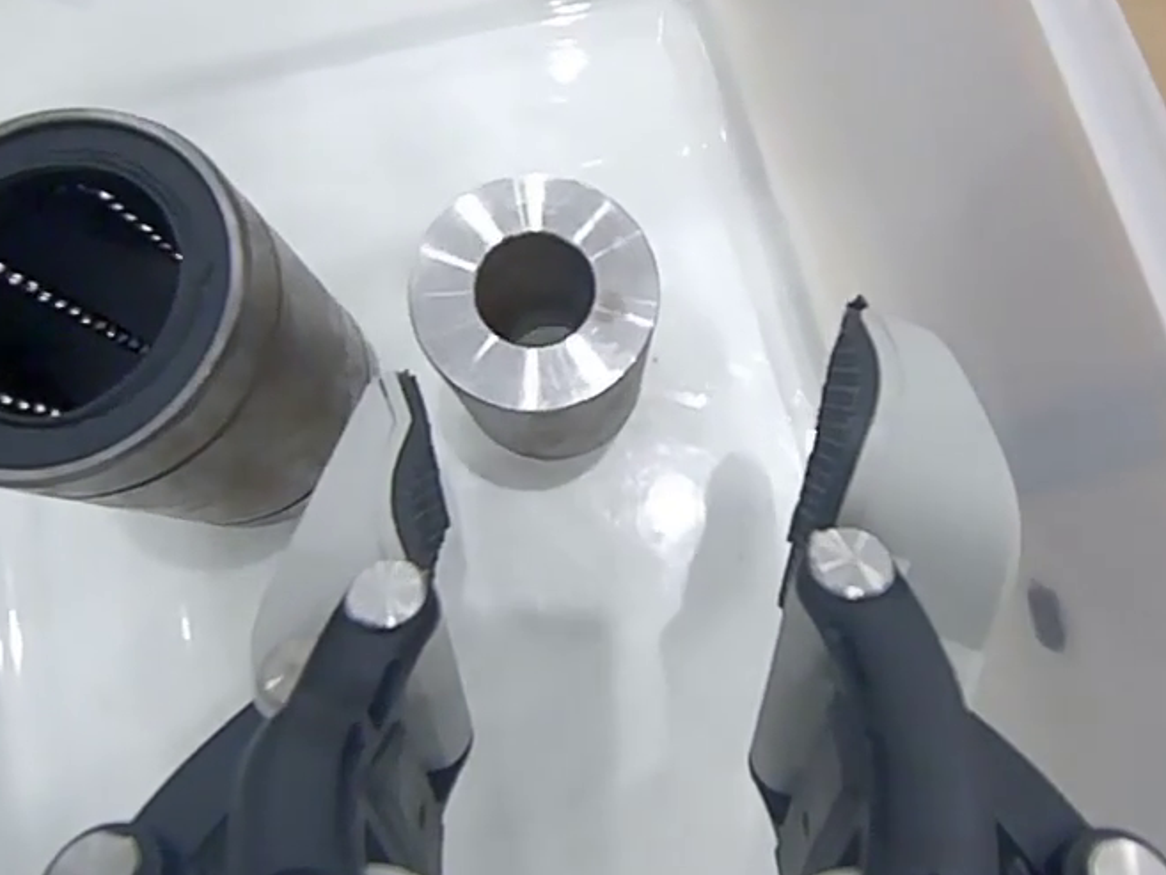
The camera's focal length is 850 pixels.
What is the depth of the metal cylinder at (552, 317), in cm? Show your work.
True span ≈ 3.8 cm
Edge pixels: (410, 284), (650, 341)
Span in pixels = √((650 - 410)² + (341 - 284)²) = 247 px
Distance from the camera = focal length · true span / span in pixels = 850 · 3.8 / 247 = 13.1 cm
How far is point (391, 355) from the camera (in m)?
0.180
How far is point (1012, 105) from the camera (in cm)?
10.0
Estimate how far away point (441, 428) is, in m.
0.177
